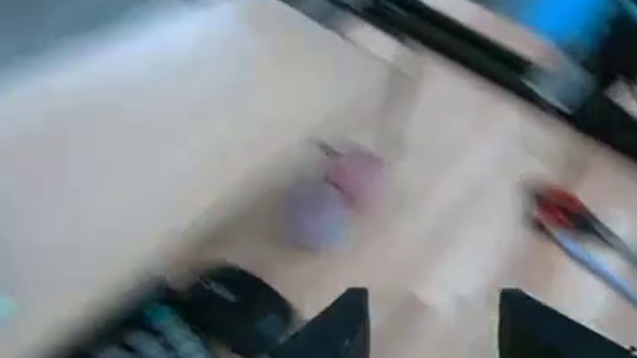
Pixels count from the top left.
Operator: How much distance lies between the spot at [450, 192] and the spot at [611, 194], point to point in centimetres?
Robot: About 22.6 cm
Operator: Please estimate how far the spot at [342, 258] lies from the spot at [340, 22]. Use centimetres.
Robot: About 41.2 cm
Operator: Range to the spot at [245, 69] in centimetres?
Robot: About 51.6 cm
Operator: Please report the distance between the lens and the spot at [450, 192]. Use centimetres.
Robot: About 62.5 cm
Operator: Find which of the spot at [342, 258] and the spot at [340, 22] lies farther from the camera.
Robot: The spot at [340, 22]
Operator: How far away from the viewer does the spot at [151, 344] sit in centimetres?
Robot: About 42.9 cm
